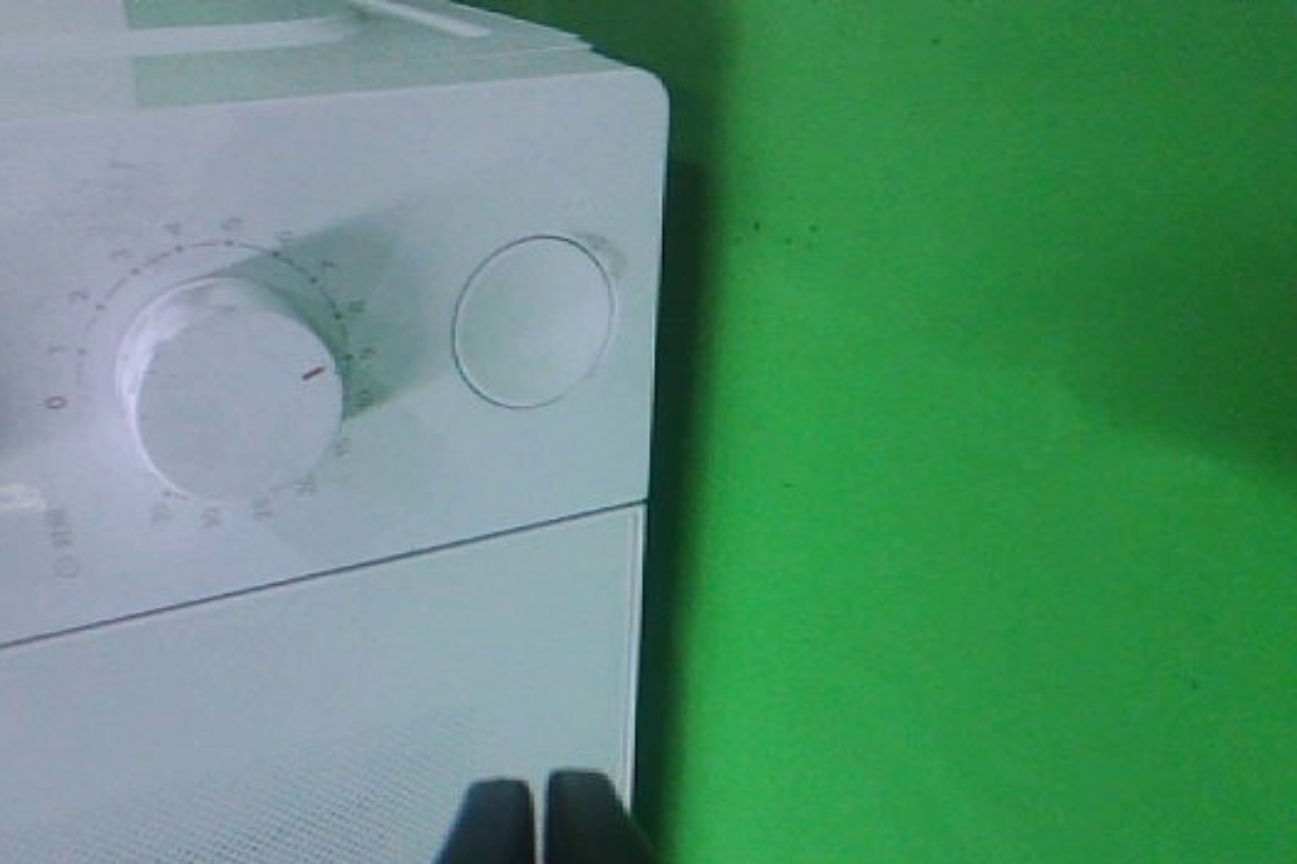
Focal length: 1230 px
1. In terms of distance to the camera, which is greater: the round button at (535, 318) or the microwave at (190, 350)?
I think the round button.
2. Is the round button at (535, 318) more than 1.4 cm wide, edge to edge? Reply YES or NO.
YES
